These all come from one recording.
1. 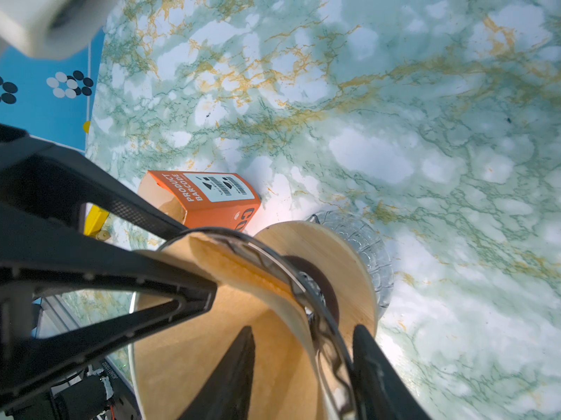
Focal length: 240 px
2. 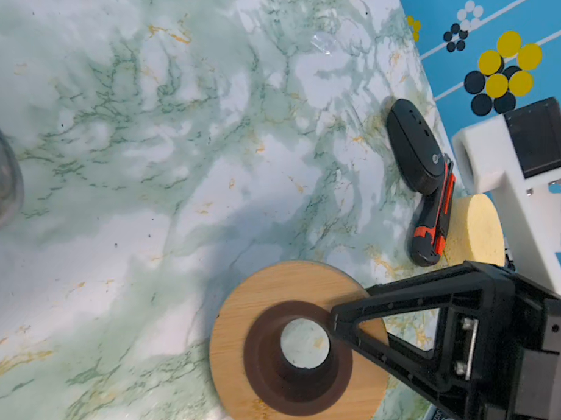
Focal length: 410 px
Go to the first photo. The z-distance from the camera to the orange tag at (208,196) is 22 centimetres.
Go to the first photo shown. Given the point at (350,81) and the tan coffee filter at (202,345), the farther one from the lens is the point at (350,81).
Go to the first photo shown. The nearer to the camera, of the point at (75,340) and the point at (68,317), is the point at (75,340).
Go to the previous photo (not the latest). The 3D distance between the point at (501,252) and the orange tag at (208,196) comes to 25 centimetres.
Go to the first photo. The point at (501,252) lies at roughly 17 centimetres from the camera.
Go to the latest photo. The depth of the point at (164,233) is 24 centimetres.
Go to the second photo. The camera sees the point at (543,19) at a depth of 46 centimetres.
